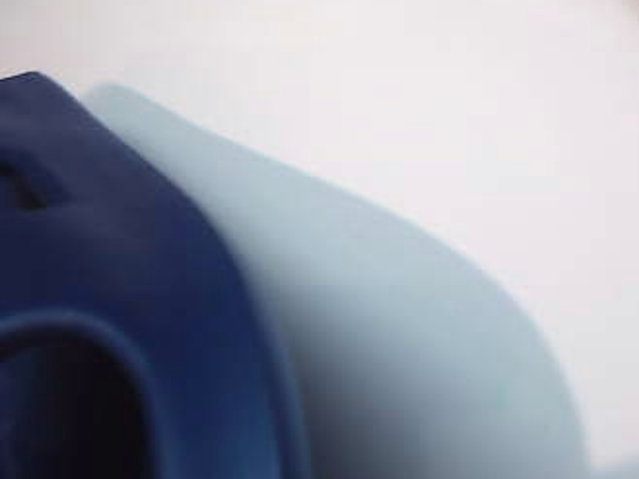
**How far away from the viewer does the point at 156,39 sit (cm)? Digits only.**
30.5

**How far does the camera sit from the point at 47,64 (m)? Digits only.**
0.388

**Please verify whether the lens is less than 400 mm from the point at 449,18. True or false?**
true

